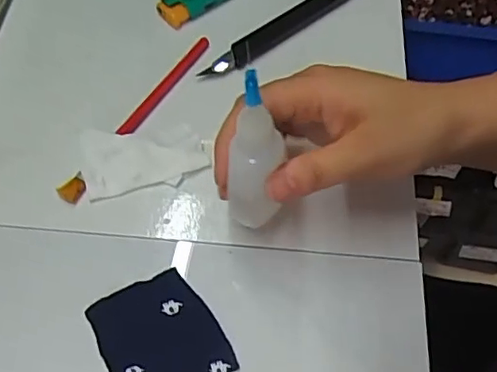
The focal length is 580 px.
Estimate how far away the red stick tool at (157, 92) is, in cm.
36.5
